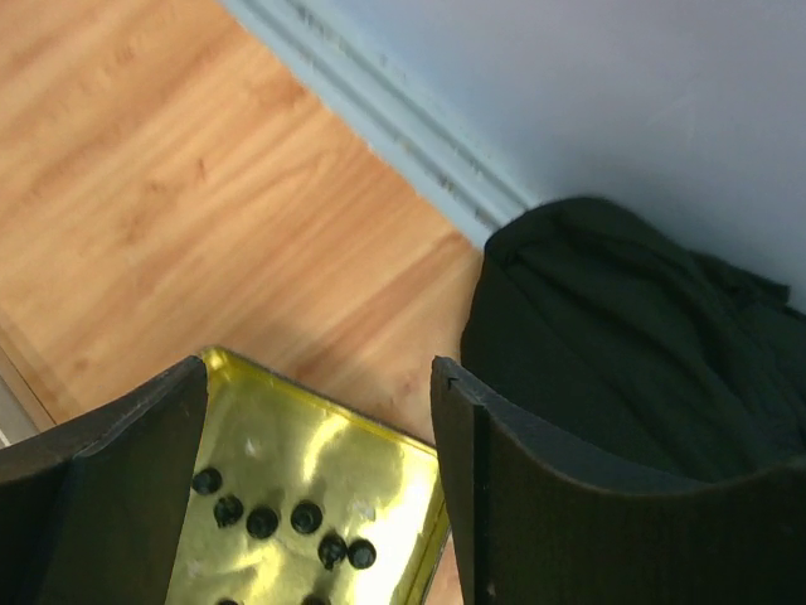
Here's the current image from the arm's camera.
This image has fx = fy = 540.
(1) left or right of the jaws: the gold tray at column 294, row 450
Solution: Left
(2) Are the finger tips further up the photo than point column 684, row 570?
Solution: Yes
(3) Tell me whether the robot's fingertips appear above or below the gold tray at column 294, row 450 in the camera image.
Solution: Above
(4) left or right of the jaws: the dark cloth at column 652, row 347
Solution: Right
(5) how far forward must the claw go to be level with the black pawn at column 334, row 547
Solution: 19 millimetres
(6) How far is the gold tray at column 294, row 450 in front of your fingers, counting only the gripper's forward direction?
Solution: 73 millimetres
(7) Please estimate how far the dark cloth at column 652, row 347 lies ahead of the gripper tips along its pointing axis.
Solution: 72 millimetres
